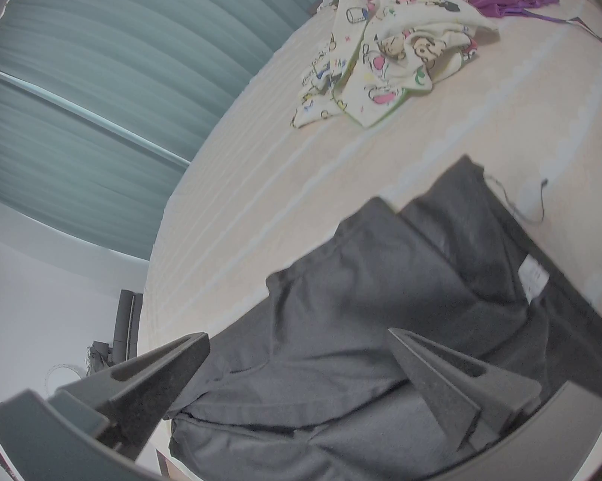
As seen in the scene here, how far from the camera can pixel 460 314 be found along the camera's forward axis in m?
0.091

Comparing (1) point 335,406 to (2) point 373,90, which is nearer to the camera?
(1) point 335,406

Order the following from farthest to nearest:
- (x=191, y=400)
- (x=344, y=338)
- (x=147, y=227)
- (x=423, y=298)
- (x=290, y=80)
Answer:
(x=147, y=227)
(x=290, y=80)
(x=191, y=400)
(x=344, y=338)
(x=423, y=298)

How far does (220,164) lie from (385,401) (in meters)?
0.629

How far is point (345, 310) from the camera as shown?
147 mm

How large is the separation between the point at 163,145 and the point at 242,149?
1277mm

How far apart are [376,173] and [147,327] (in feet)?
2.974

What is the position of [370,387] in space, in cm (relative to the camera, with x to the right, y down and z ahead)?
(5.0, 10.3, 11.3)

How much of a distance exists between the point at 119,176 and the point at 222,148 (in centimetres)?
142.5

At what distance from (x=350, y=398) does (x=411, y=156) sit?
20.2 centimetres

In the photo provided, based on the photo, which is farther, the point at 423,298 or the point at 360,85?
the point at 360,85

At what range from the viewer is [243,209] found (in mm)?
322

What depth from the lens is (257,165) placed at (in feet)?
1.132

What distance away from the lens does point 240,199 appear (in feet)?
1.131

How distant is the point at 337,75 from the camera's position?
20.8cm

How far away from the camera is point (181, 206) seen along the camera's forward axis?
0.769m

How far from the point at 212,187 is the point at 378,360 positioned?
0.548 m

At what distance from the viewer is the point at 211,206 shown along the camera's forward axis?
45.0 cm

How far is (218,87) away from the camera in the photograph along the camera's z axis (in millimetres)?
1022

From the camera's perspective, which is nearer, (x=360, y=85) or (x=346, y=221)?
(x=346, y=221)

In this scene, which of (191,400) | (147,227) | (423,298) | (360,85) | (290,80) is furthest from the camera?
(147,227)

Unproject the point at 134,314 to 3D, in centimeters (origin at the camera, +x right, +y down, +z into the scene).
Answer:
(-183.7, 82.8, 162.8)

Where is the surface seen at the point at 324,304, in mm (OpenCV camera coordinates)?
(21, 54, 160)
